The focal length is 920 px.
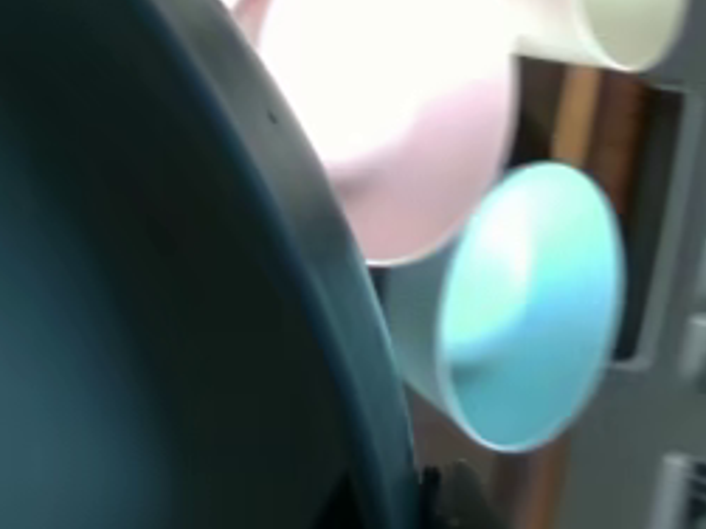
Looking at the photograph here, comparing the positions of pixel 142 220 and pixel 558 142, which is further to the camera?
pixel 558 142

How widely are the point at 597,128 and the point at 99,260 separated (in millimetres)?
398

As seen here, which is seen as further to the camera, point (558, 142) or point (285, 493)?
point (558, 142)

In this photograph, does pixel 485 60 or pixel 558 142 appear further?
pixel 558 142

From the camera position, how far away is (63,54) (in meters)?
0.100

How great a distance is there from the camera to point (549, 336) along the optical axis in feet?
1.400

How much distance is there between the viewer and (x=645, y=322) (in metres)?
0.472

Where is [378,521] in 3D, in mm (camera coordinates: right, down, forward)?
(2, 19, 70)

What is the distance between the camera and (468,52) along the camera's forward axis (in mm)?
340

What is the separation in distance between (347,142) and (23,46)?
0.844 ft

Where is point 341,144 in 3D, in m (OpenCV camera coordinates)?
(-0.004, -0.047, 0.355)

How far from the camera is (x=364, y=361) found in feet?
0.227

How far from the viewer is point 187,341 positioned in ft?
0.368

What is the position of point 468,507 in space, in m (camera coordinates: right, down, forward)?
(0.010, 0.021, 0.080)

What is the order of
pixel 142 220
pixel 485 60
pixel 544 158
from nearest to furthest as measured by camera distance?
pixel 142 220, pixel 485 60, pixel 544 158

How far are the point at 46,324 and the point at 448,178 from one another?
0.800 ft

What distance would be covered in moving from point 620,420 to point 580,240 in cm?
11.7

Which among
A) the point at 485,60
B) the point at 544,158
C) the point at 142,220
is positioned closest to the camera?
the point at 142,220

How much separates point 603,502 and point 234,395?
16.05 inches

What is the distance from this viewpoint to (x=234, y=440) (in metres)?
0.113

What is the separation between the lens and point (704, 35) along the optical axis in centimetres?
46.8

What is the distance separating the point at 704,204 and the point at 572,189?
0.353 feet

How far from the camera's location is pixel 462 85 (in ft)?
1.143
